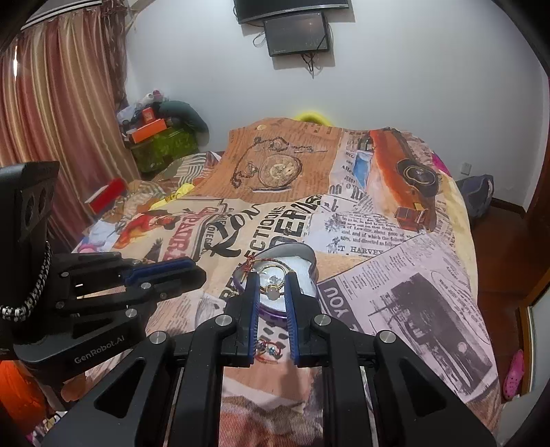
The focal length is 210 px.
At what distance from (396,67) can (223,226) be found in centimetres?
137.1

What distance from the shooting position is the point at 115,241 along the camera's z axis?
0.671 m

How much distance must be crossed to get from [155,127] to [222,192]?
118.5 cm

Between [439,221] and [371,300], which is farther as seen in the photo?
[439,221]

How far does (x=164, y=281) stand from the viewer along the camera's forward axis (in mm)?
128

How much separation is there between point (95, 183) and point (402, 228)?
2026 mm

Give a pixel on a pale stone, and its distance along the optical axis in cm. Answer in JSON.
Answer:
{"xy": [272, 291], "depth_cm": 22.1}

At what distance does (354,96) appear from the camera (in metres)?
1.086

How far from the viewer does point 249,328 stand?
77 millimetres

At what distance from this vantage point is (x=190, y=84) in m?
1.392

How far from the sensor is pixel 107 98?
1.223 metres

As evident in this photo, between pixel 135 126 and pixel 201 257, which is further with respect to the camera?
pixel 135 126

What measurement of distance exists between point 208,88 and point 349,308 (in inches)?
69.55

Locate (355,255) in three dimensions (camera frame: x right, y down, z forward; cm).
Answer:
(11.7, 3.8, 26.7)

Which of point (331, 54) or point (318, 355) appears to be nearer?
point (318, 355)

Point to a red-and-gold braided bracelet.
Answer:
(251, 262)

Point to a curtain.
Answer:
(62, 120)

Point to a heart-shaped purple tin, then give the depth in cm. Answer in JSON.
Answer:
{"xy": [310, 257], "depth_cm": 25.1}

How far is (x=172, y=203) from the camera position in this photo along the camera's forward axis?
54.9 centimetres

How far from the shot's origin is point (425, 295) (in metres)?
0.192

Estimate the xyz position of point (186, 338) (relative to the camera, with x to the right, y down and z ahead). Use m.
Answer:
(-0.032, 0.043, 0.071)

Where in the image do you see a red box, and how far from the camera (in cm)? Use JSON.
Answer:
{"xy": [107, 194], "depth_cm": 98.8}
